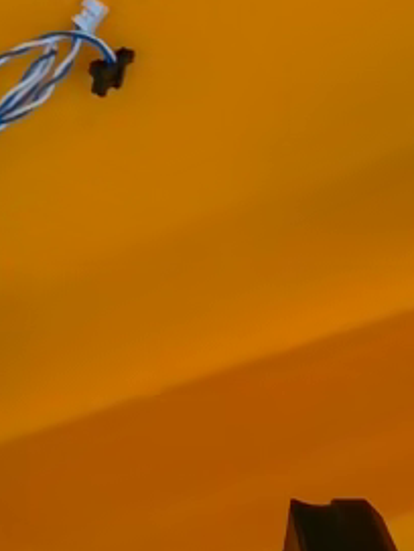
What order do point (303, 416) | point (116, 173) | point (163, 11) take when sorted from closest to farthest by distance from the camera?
point (163, 11)
point (116, 173)
point (303, 416)

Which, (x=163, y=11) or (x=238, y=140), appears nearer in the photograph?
(x=163, y=11)

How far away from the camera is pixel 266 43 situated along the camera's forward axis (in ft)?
0.670

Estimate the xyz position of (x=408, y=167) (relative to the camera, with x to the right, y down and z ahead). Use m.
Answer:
(0.056, -0.031, 0.229)

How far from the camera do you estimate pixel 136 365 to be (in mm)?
250

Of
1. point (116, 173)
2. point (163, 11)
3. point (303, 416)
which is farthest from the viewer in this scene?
point (303, 416)

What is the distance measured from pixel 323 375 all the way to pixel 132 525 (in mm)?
69

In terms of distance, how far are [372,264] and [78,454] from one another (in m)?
0.103

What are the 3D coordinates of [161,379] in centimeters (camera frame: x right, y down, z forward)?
(-1.4, 3.1, 25.4)

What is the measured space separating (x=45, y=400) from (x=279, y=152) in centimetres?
10.4

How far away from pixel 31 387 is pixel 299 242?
92 mm

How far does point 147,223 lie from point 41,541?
3.54 inches

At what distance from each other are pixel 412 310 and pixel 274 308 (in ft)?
0.137

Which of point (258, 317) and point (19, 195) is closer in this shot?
point (19, 195)

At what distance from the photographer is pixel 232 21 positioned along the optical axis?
200 mm

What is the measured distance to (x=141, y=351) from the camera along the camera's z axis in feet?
0.811

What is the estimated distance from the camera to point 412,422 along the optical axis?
8.92 inches

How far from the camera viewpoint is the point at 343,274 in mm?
244

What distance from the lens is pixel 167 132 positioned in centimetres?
21.2

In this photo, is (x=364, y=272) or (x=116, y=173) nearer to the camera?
(x=116, y=173)

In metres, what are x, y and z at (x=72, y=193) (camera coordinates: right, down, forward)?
(-0.037, -0.022, 0.217)

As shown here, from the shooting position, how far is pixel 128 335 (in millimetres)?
244

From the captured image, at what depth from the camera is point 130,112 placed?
0.683 ft
